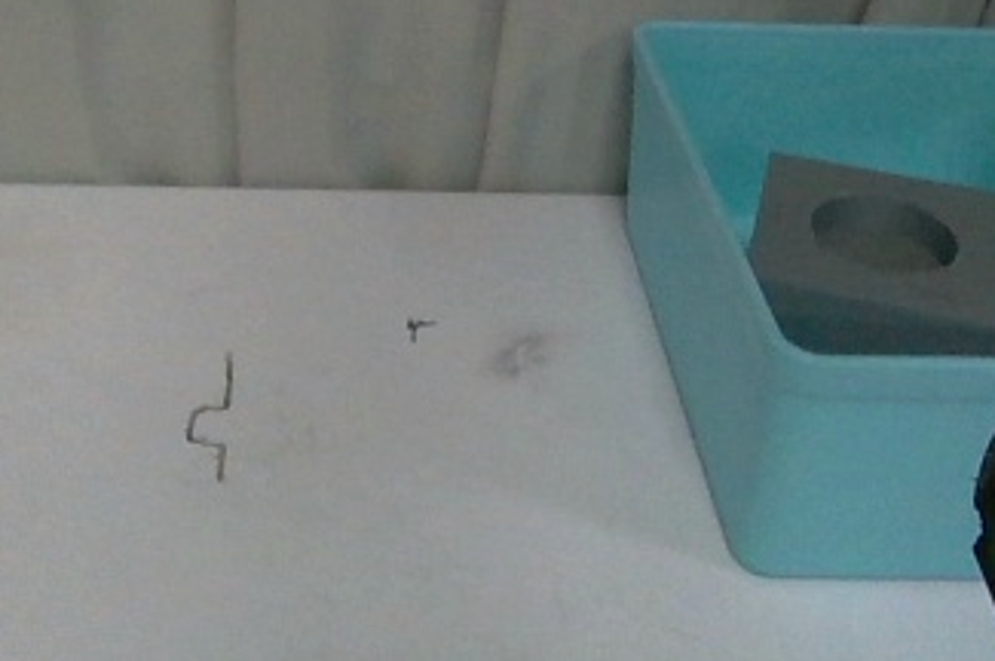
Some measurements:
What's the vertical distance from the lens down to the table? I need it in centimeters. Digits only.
32.9
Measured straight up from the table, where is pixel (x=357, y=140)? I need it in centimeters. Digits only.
3.0
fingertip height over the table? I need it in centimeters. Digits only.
25.8
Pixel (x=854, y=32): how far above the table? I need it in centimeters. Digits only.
9.9
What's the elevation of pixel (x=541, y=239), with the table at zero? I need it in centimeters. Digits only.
0.0
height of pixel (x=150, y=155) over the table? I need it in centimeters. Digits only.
1.9
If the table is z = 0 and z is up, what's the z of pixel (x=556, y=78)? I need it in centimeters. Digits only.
6.9
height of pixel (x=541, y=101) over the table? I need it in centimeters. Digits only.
5.6
